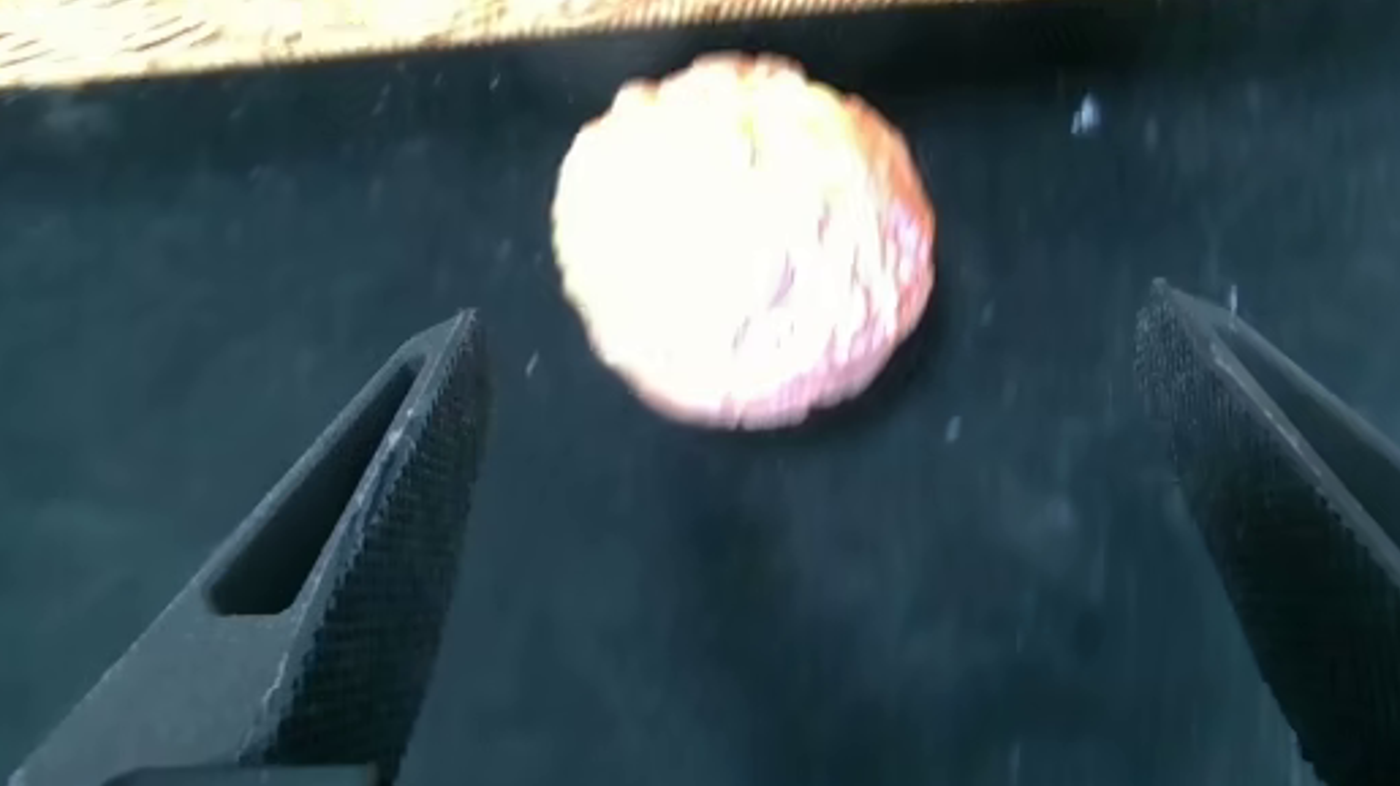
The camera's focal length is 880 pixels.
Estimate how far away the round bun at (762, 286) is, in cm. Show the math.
Physical span ≈ 7.2 cm
Endpoints: (675, 72), (813, 409)
Apparent span = sqrt((813 - 675)^2 + (409 - 72)^2) = 364 px
Distance = focal length * physical span / apparent span = 880 * 7.2 / 364 = 17.4 cm
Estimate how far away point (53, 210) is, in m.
0.208
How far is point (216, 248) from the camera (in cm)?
20.9
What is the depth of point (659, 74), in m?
0.206
